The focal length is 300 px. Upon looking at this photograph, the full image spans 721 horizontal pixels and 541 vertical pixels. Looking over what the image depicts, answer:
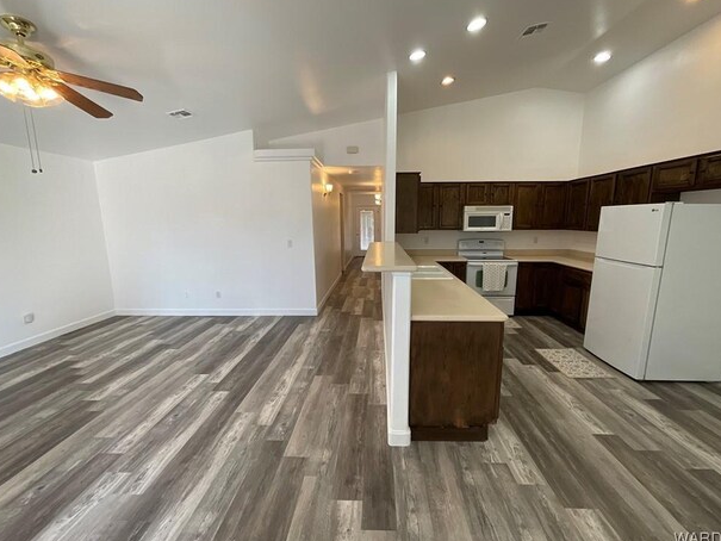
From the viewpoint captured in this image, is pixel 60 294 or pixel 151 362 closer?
pixel 151 362

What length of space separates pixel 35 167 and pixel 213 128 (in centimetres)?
221

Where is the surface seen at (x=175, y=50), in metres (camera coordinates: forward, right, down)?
(2.34, -1.41, -1.69)

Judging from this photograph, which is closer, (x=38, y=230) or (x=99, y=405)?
(x=99, y=405)

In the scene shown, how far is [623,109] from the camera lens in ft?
12.9

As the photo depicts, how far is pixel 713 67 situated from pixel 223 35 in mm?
4433

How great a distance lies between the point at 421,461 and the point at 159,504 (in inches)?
60.9

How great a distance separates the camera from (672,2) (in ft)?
8.48

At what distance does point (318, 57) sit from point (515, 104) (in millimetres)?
3562

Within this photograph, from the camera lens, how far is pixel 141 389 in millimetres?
2885

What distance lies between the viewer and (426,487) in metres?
1.77

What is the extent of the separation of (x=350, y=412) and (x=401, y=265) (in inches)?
54.0

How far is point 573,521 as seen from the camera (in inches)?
60.9

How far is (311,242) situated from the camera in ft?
15.4

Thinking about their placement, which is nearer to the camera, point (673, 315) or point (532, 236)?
point (673, 315)

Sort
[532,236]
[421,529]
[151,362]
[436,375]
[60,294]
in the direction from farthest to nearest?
1. [532,236]
2. [60,294]
3. [151,362]
4. [436,375]
5. [421,529]

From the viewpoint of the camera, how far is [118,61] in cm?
239

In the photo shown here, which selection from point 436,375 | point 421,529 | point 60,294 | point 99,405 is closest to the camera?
point 421,529

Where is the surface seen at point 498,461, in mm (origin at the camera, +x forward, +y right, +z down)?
(1953, 903, 1244)

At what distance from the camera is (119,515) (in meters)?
1.66

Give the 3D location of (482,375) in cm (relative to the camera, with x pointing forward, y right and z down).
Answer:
(206, 84, 72)

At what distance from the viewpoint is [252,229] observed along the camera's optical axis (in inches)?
186

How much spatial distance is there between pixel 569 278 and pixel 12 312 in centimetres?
717
